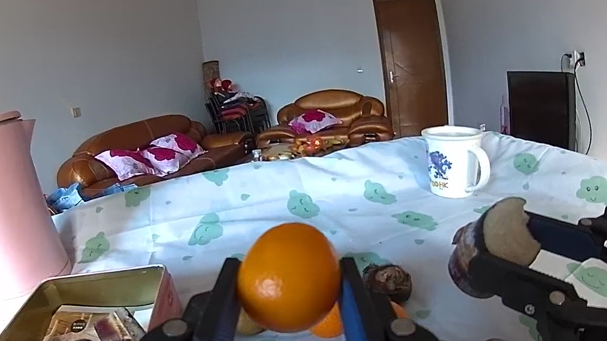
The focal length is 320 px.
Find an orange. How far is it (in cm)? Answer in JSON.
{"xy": [288, 277], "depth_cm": 9.6}
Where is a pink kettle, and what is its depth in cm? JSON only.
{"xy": [16, 249], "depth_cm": 27.4}
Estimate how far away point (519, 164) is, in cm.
43.3
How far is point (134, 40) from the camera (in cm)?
312.0
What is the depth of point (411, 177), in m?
0.511
